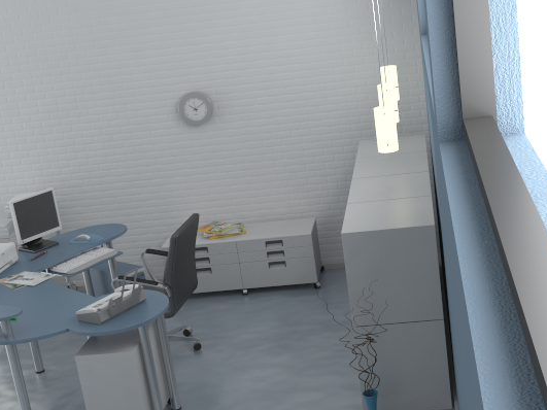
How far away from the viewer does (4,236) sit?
776 cm

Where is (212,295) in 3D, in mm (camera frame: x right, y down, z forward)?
(-500, 747, 7650)

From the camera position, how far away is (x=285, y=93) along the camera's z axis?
7.47 meters

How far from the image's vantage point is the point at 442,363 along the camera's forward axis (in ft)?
17.1

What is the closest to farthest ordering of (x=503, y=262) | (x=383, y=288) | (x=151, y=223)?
(x=503, y=262)
(x=383, y=288)
(x=151, y=223)

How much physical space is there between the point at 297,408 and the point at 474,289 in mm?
3891

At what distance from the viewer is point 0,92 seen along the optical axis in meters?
7.80

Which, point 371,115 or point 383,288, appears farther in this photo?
point 371,115

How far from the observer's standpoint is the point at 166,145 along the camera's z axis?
7745 millimetres

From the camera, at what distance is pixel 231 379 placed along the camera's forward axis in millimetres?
6112

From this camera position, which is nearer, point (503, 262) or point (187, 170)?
point (503, 262)

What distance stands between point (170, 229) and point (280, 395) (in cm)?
255

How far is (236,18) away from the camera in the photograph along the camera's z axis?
7351 millimetres

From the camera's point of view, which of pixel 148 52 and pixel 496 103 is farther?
pixel 148 52

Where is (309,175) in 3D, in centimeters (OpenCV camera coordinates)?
(30, -25, 765)

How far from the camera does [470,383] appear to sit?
207cm

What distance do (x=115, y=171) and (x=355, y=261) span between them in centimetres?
335

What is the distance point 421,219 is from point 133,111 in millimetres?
3389

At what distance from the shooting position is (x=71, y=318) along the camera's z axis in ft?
18.0

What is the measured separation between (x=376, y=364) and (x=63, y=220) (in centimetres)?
377

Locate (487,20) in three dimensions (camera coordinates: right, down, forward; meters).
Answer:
(0.71, -0.62, 3.00)

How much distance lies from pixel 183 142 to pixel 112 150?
615 millimetres

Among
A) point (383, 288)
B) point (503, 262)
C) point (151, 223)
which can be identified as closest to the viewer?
point (503, 262)
